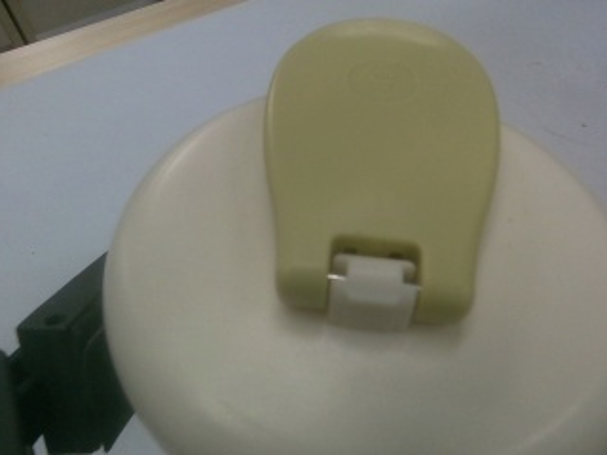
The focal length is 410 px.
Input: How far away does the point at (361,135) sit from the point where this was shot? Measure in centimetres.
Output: Roughly 6.9 centimetres.
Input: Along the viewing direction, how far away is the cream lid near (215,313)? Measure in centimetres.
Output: 6.3 centimetres or so.
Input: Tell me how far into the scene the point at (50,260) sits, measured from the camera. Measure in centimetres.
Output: Approximately 19.6 centimetres.
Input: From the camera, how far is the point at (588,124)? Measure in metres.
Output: 0.265 metres.
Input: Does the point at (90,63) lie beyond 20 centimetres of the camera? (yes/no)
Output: Yes
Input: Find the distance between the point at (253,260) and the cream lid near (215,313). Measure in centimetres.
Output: Just about 1.0 centimetres.
